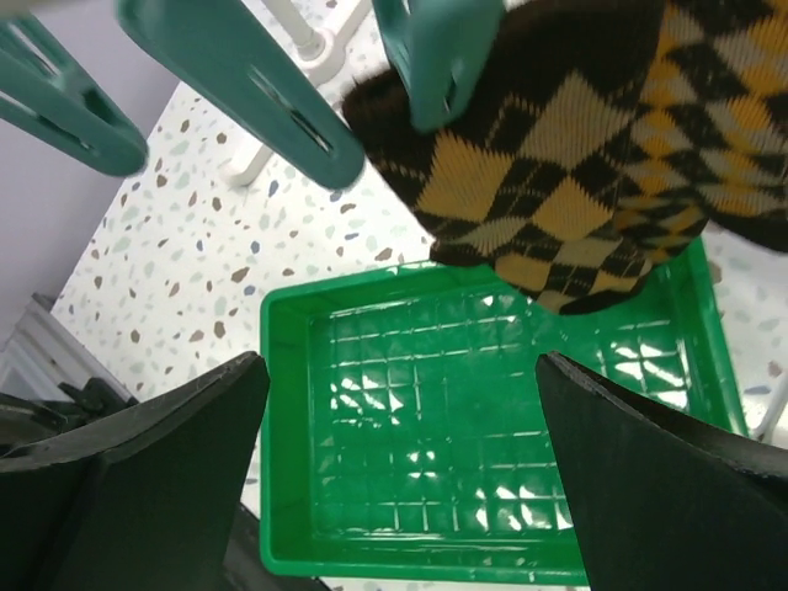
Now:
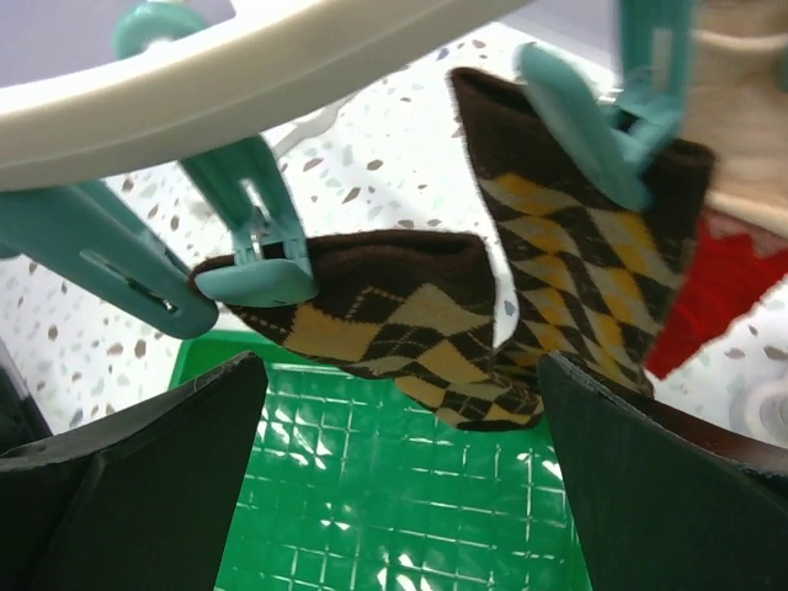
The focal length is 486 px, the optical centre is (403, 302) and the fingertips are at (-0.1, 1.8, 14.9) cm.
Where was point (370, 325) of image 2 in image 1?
[503, 158]
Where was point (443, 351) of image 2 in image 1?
[563, 195]
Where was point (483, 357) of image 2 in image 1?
[611, 185]
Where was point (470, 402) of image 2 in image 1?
[575, 274]
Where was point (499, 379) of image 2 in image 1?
[615, 226]
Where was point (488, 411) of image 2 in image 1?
[593, 282]
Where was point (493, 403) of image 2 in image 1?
[599, 270]
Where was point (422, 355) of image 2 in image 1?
[539, 209]
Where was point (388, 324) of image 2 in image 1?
[518, 157]
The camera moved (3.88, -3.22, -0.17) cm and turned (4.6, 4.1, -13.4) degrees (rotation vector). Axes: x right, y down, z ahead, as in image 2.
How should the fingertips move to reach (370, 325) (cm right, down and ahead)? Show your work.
Match in image 1: (503, 158)
Lens distortion: small
Corrected for the turn = (503, 158) rotated by (-4.6, -4.1, 13.4) degrees = (491, 223)
Shift in x = 491 − 370 = 121 px
Pixels from centre = 491 − 403 = 88 px
Depth = (focal length × move right − pixels from centre × move ahead) / shift = (486 × 3.88 − 88 × (-0.17)) / 121 = (1885.68 − (-14.96)) / 121 = 1900.64 / 121 = 15.7 cm
Right of the camera = (x − centre x) × depth / focal length = (370 − 403) × 15.7 / 486 = -1.1 cm
Down from the camera = (y − centre y) × depth / focal length = (325 − 302) × 15.7 / 486 = 0.7 cm
Offset = (right, down, depth) − fingertips = (-1.1, 0.7, 15.7) − (-0.1, 1.8, 14.9) = (-1.0, -1.1, 0.8) cm
Would closing now pinch that exact spot? maybe
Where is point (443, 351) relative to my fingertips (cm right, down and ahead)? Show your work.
Match in image 1: (563, 195)
Lens distortion: small
Corrected for the turn = (563, 195) rotated by (-4.6, -4.1, 13.4) degrees = (539, 271)
Shift in x = 539 − 443 = 96 px
Pixels from centre = 539 − 403 = 136 px
Depth = (focal length × move right − pixels from centre × move ahead) / shift = (486 × 3.88 − 136 × (-0.17)) / 96 = (1885.68 − (-23.12)) / 96 = 1908.8 / 96 = 19.9 cm
Right of the camera = (x − centre x) × depth / focal length = (443 − 403) × 19.9 / 486 = 1.6 cm
Down from the camera = (y − centre y) × depth / focal length = (351 − 302) × 19.9 / 486 = 2.0 cm
Offset = (right, down, depth) − fingertips = (1.6, 2.0, 19.9) − (-0.1, 1.8, 14.9) = (1.7, 0.2, 5.0) cm
Would closing now pinch that exact spot? no
